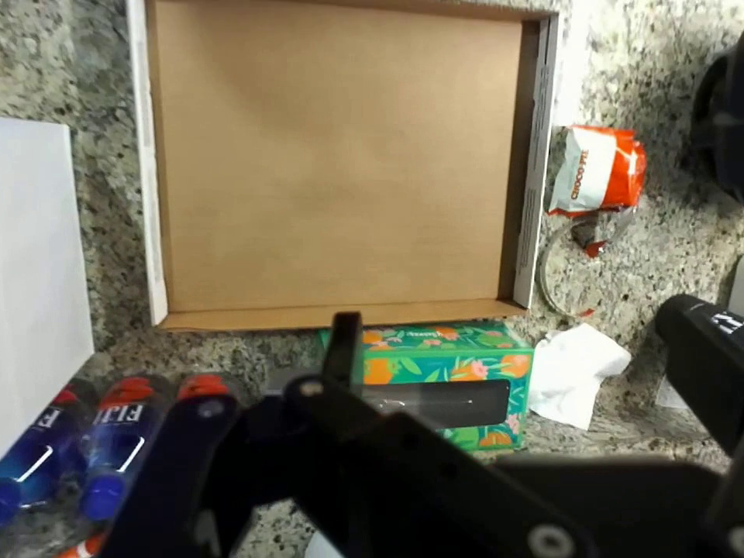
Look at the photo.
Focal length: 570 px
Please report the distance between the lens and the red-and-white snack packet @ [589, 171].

~616 millimeters

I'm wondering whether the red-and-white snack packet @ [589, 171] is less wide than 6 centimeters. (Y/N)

N

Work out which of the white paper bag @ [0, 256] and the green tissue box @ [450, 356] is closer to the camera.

the white paper bag

